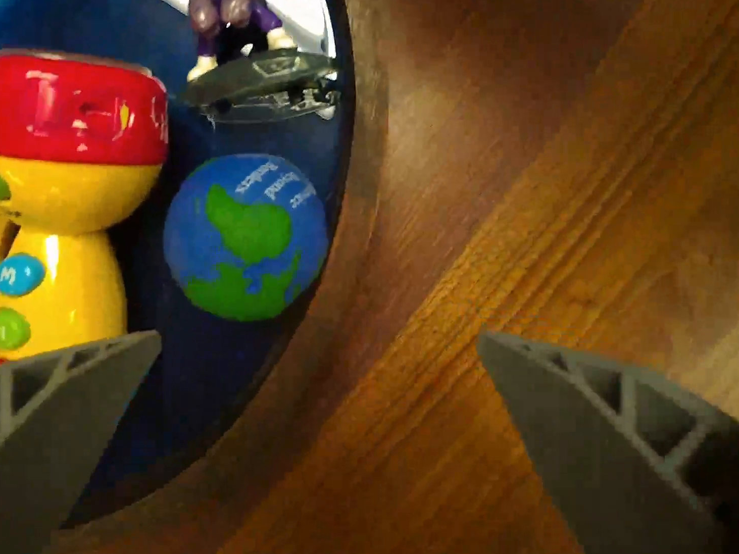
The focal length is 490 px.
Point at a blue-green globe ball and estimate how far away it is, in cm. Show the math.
Location: (247, 242)
Endpoints: (234, 155), (255, 320)
Size in the image = sqrt((255 - 234)^2 + (320 - 155)^2) = 166 px
Physical size: about 6.1 cm
Distance from the camera = focal length * physical size / size in the image = 490 * 6.1 / 166 = 18.0 cm
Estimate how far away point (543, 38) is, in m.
0.23
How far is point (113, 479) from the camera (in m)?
0.23
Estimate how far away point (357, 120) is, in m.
0.19
